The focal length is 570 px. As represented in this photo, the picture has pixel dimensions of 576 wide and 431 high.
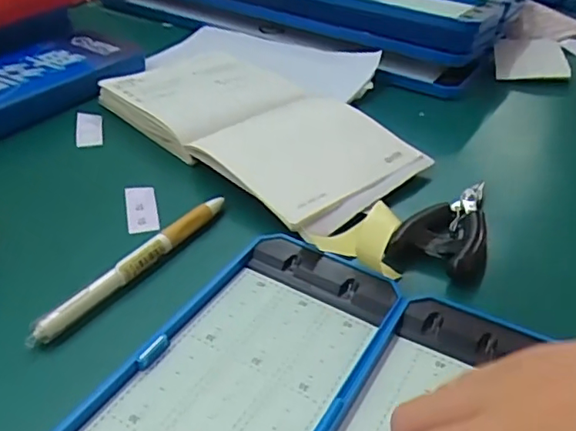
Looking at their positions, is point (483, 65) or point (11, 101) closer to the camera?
point (11, 101)

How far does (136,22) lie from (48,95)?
263 millimetres

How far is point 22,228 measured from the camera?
385 millimetres

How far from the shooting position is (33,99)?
445mm

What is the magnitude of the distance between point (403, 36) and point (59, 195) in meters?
0.349

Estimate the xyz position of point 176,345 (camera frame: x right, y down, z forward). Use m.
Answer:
(-0.052, 0.061, 0.266)

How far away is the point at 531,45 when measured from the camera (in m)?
0.616

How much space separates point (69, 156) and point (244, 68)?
163 mm

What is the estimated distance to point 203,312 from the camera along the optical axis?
283 millimetres

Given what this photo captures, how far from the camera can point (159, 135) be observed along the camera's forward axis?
0.423m

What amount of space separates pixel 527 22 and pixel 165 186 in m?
0.468

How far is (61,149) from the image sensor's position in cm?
43.1

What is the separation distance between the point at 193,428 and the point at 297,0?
481mm

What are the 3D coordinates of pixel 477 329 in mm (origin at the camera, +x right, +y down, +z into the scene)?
(90, 55, 271)

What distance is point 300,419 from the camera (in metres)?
0.238

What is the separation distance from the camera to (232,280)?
0.302 m

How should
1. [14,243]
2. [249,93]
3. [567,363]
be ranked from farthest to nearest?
[249,93]
[14,243]
[567,363]

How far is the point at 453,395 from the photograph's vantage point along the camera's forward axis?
0.187 meters

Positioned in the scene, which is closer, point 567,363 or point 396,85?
point 567,363

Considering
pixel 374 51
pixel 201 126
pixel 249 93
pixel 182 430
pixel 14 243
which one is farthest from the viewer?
pixel 374 51

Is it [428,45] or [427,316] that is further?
[428,45]

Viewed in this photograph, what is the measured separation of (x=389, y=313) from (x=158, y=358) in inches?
4.45

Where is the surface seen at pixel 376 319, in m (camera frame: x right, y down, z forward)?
(0.044, 0.052, 0.282)
